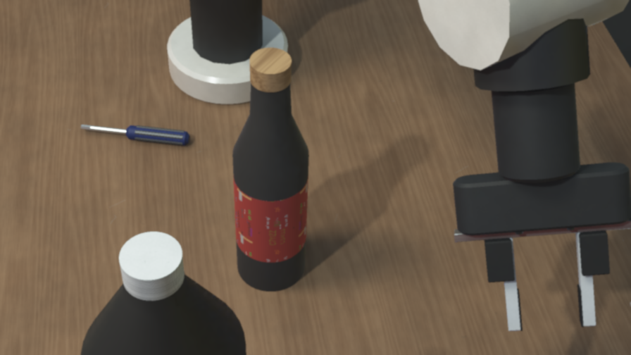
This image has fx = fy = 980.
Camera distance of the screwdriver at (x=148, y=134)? Around 0.957 m
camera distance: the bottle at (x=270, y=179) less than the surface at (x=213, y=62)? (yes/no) Yes
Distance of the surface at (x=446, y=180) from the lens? Around 0.944 m
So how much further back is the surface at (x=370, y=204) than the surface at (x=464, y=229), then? Around 0.255 m
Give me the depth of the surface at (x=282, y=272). Around 0.829 m
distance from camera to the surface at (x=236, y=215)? Around 0.804 m
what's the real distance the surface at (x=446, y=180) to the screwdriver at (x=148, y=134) Around 0.295 m
